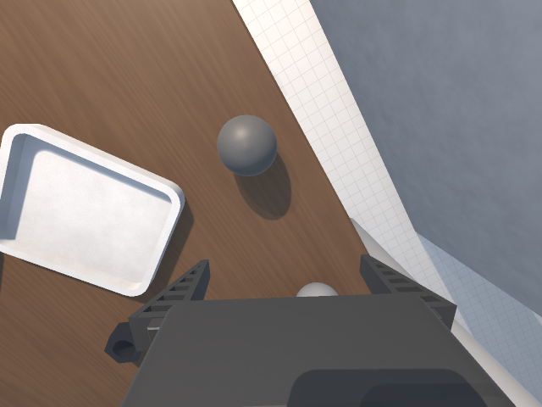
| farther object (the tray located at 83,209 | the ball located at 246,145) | tray |
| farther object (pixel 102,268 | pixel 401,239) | pixel 401,239 |
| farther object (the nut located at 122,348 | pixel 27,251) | nut located at 122,348 |
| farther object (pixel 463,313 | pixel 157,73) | pixel 463,313 |
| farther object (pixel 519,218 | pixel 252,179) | pixel 519,218 |
